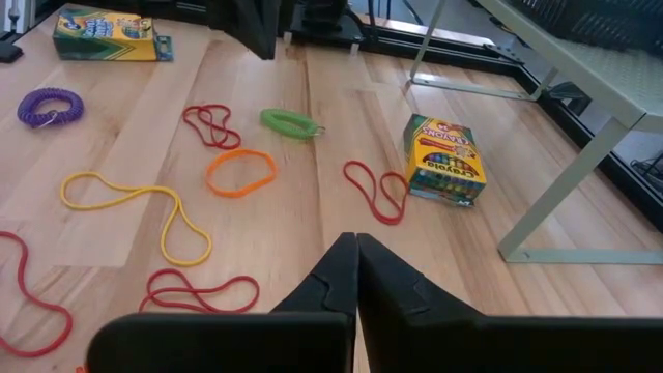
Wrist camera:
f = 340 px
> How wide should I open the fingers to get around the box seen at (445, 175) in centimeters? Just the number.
7.8
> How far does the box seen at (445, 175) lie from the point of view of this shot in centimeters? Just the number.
32.5
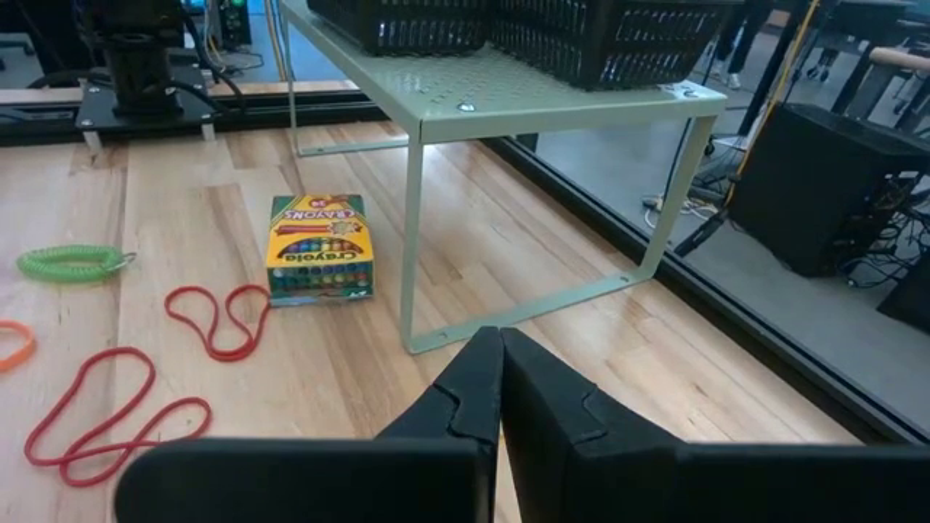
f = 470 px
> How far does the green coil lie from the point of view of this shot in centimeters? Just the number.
33.3
